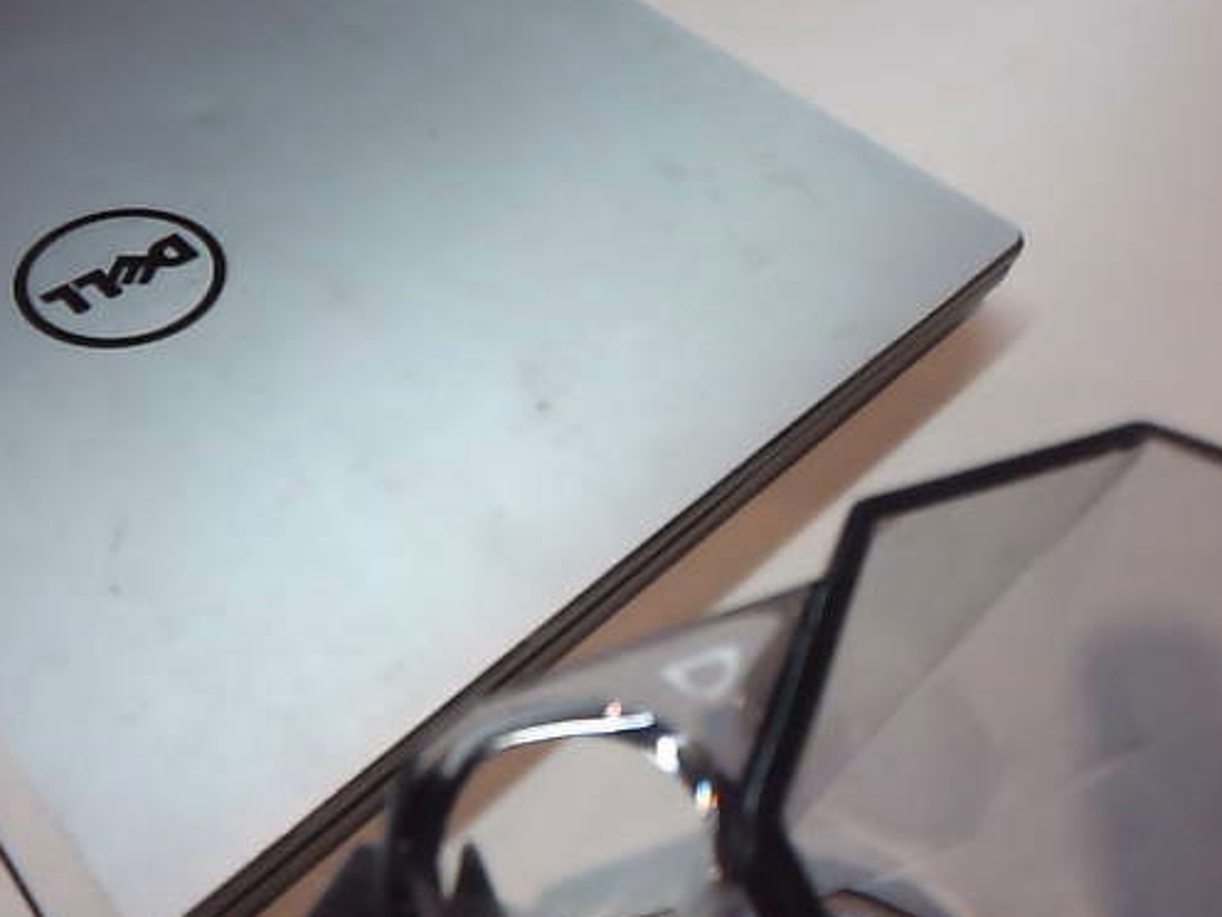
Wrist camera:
**width of the round logo?**
About 40 millimetres.

**How far into the scene is the round logo, counting from the camera?**
About 225 millimetres.

